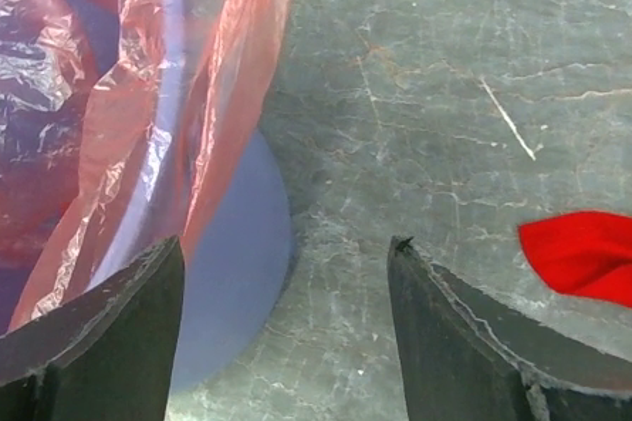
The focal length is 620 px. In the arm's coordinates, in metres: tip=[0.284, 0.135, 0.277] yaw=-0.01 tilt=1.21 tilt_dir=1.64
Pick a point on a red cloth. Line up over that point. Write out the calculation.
Red cloth: at (605, 256)
Spot straight below the gripper: (373, 329)
Error right in the image ~ 0.141 m
Error up in the image ~ 0.038 m
Image right, in the arm's axes = (cos(yaw), sin(yaw)) = (cos(-0.01), sin(-0.01)) = (1.000, -0.010)
Image up, in the arm's axes = (-sin(yaw), cos(yaw)) = (0.010, 1.000)
Move = error right * image right + error up * image up = 0.141 * (1.000, -0.010) + 0.038 * (0.010, 1.000) = (0.141, 0.037) m
Goal = tip + move = (0.284, 0.135) + (0.141, 0.037) = (0.425, 0.172) m
Distance to move = sqrt(0.141**2 + 0.037**2) = 0.146 m
Lined up before moving (within 0.02 m)? 0.146 >= 0.02, so no
